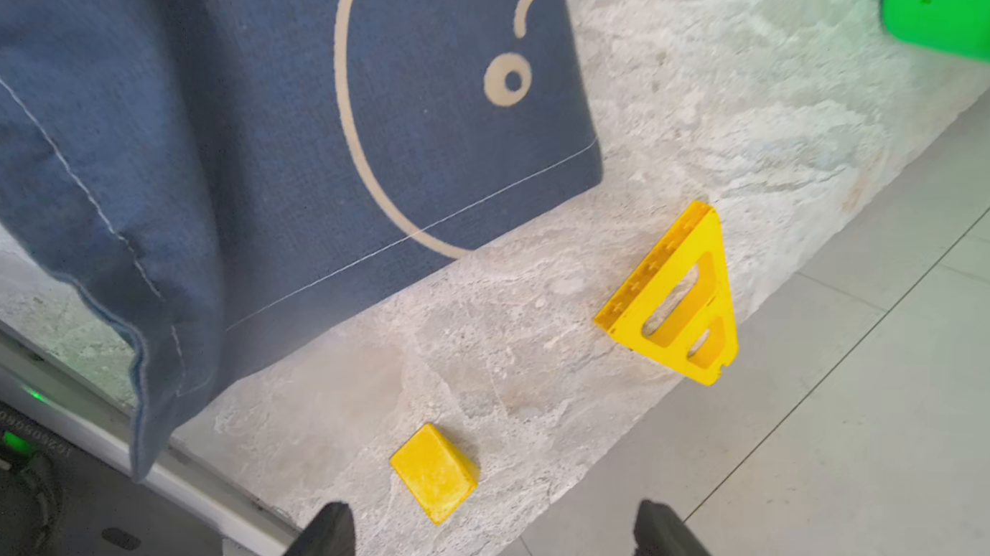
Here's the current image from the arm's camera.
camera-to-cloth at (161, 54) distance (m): 0.137
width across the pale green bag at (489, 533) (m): Not in frame
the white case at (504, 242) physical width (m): No white case in view
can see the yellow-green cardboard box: No
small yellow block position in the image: (436, 473)
